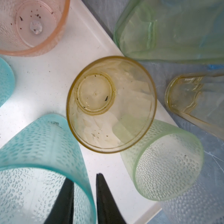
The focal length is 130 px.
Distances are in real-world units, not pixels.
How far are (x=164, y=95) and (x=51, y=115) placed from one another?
17.2 centimetres

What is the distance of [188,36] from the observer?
0.075m

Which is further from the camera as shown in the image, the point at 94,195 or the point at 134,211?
the point at 134,211

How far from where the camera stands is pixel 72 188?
0.256 ft

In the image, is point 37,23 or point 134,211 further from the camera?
point 134,211

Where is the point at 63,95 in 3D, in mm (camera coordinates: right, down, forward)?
(-65, -21, 157)

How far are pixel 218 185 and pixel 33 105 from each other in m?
0.386

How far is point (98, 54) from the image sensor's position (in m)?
0.158

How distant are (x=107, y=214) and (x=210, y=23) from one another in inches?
3.64

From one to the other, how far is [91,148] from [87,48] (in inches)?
4.50

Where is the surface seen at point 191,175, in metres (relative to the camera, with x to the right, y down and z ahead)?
(0.077, 0.060, 0.148)

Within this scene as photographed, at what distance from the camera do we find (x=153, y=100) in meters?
0.111

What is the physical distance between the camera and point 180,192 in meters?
0.148

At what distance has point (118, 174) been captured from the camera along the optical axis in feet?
0.728

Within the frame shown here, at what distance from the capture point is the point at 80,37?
0.146 meters

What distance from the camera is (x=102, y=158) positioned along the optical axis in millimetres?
204
